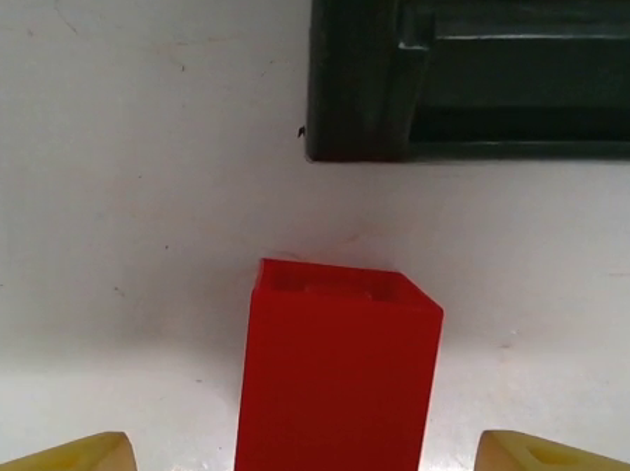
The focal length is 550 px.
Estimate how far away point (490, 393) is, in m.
0.126
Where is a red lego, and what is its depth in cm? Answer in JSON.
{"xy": [343, 339], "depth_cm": 9.1}
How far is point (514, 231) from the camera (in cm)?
12.0
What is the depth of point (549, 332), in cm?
12.4
